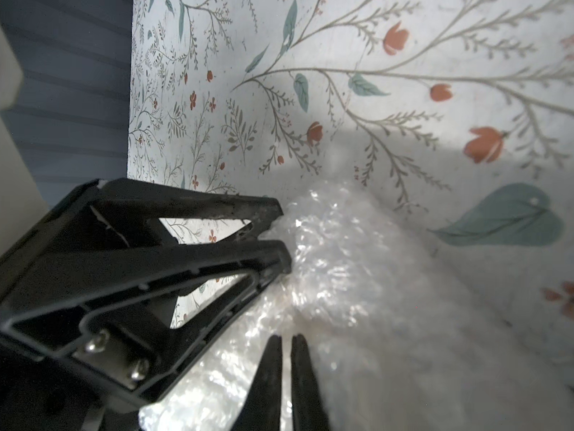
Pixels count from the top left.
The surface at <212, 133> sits 22.0 centimetres from the camera.
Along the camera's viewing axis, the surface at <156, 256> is 9.0 centimetres out.
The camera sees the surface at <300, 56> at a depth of 13.9 centimetres.
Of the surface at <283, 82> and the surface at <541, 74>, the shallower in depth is the surface at <541, 74>.
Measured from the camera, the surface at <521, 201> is 7.5 centimetres away.
